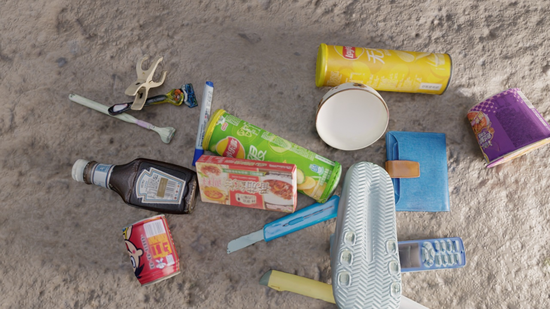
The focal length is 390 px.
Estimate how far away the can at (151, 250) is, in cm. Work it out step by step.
Opposite edges: (142, 219), (161, 281)
Actual span parallel to the image plane ~ 9.8 cm
Apparent span = sqrt((161 - 142)**2 + (281 - 219)**2) = 65 px
Distance from the camera = focal length * actual span / apparent span = 390 * 9.8 / 65 = 58.8 cm
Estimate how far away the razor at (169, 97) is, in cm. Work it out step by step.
Opposite edges: (110, 114), (194, 90)
Actual span parallel to the image plane ~ 14.4 cm
Apparent span = sqrt((194 - 110)**2 + (114 - 90)**2) = 87 px
Distance from the camera = focal length * actual span / apparent span = 390 * 14.4 / 87 = 64.6 cm
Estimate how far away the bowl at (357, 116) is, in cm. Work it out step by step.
Opposite edges: (315, 116), (389, 116)
Actual span parallel to the image plane ~ 11.9 cm
Apparent span = 389 - 315 = 74 px
Distance from the camera = focal length * actual span / apparent span = 390 * 11.9 / 74 = 62.7 cm
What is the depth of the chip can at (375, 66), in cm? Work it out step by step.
Opposite edges: (316, 64), (452, 74)
Actual span parallel to the image plane ~ 22.6 cm
Apparent span = sqrt((452 - 316)**2 + (74 - 64)**2) = 136 px
Distance from the camera = focal length * actual span / apparent span = 390 * 22.6 / 136 = 64.8 cm
